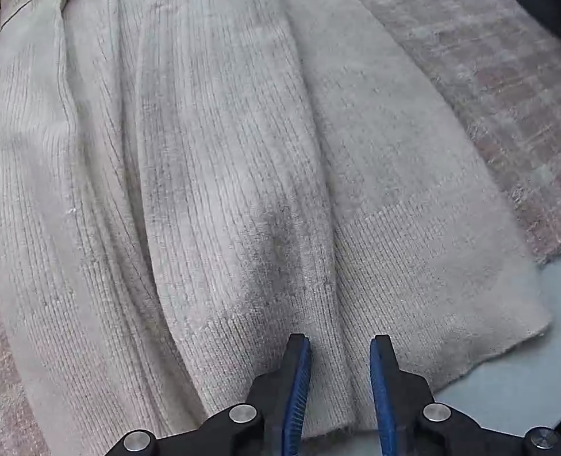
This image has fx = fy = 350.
Query: Work out how far the spot at (222, 123) is from the spot at (103, 58).
(A) 57.3 centimetres (B) 10.6 centimetres (C) 32.7 centimetres (D) 18.6 centimetres
Result: (B)
Query: How far away does the spot at (386, 368) sit from the point where this was shot?
(A) 9.3 centimetres (B) 13.7 centimetres
Result: (A)
Query: Along the optical axis, what's the offset from the spot at (306, 298) to the spot at (64, 136)?
(A) 1.2 centimetres (B) 2.5 centimetres
Result: (B)
Query: What's the camera's distance to the spot at (222, 123)?
(A) 42.3 centimetres (B) 72.1 centimetres (C) 14.6 centimetres (D) 24.9 centimetres
Result: (C)
Query: Please report the distance between the lens and the spot at (103, 58).
(A) 28.4 centimetres (B) 17.7 centimetres
Result: (B)
Query: Is the spot at (266, 449) more distant from the camera than 2.8 centimetres?
(A) Yes (B) No
Result: (A)
Query: Can you estimate how far the spot at (306, 298) is from the spot at (266, 449)?
(A) 2.9 centimetres (B) 6.1 centimetres
Result: (B)
Query: I need to know if the spot at (252, 134) is closer than 6 centimetres to the camera.
(A) No (B) Yes
Result: (A)
